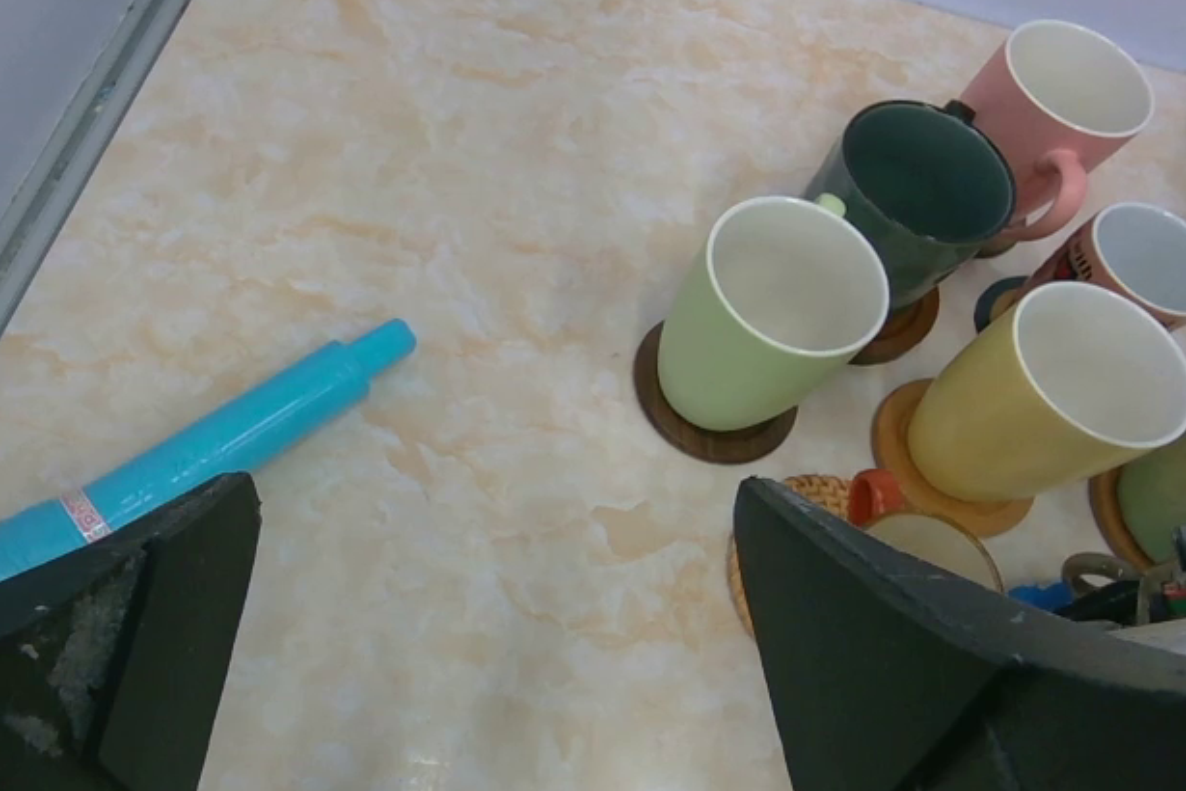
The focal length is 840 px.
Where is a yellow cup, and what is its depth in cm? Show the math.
Position in the image: (1038, 392)
Edge pixels: (1005, 314), (1080, 477)
Span in the image = √((1080 - 1005)² + (477 - 314)²) = 179 px
Physical span ≈ 7.9 cm
Depth = focal length × physical span / span in the image = 840 × 7.9 / 179 = 37.1 cm
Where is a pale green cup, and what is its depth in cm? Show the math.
Position in the image: (774, 309)
Edge pixels: (669, 405), (849, 225)
Span in the image = √((849 - 669)² + (405 - 225)²) = 255 px
Physical span ≈ 11.6 cm
Depth = focal length × physical span / span in the image = 840 × 11.6 / 255 = 38.2 cm
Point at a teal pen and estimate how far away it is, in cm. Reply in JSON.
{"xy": [180, 460], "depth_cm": 35.9}
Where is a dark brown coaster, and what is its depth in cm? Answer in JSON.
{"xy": [710, 435], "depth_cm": 42.6}
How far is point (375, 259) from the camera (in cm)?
45.6
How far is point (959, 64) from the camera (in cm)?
59.5
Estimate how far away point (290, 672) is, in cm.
35.8
